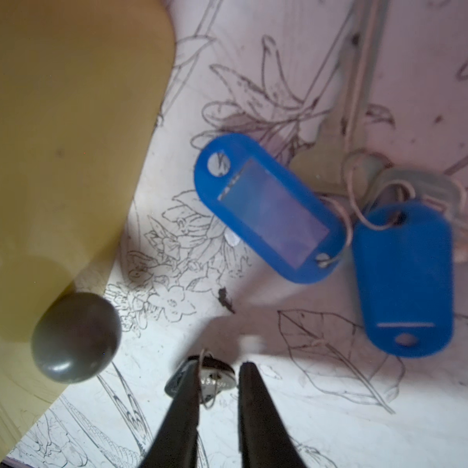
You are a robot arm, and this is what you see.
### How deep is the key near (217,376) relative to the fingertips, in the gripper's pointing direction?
Approximately 0.012 meters

